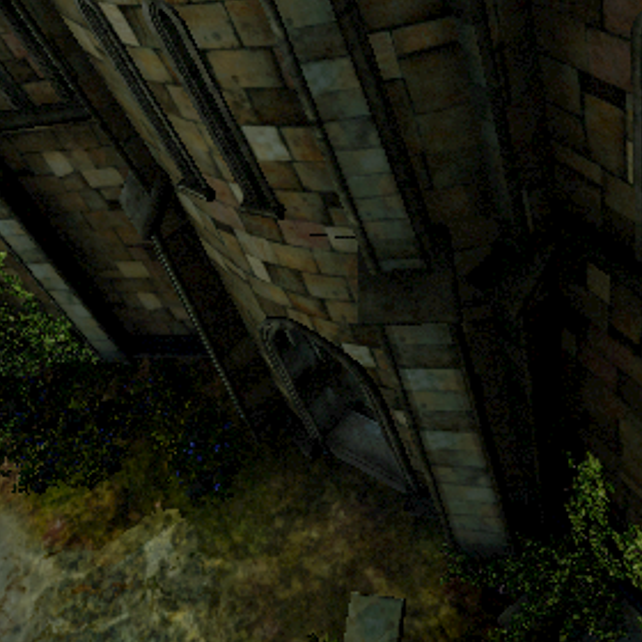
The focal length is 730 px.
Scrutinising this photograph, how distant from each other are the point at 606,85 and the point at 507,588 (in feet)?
25.6

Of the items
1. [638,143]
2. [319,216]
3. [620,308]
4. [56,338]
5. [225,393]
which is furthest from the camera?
[56,338]

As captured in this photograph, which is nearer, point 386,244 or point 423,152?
point 423,152

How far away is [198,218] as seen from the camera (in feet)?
30.5

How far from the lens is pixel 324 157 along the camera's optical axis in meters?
6.09

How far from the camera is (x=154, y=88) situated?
6.84 meters

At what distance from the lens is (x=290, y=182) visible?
709 centimetres

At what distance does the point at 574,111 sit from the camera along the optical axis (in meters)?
5.53

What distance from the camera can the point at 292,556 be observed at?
12.3 meters

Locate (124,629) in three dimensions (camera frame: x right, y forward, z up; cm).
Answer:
(-310, 1228, -474)

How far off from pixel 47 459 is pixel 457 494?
8437 mm

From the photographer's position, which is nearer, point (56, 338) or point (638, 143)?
point (638, 143)

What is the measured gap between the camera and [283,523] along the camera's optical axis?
12.7 m

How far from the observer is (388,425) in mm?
10325

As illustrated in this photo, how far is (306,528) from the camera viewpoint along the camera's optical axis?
1254 centimetres

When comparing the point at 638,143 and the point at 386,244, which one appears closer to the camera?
the point at 638,143

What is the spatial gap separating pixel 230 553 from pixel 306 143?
8.16m

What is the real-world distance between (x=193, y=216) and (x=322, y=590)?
6174mm

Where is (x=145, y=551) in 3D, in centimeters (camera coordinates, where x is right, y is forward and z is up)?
(-296, 1291, -375)

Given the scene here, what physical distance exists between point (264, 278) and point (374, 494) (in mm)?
5101

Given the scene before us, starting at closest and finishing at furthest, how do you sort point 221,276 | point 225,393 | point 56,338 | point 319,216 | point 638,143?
point 638,143 → point 319,216 → point 221,276 → point 225,393 → point 56,338

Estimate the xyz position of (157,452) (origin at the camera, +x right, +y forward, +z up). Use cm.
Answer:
(-304, 1395, -232)

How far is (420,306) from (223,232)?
2822 millimetres
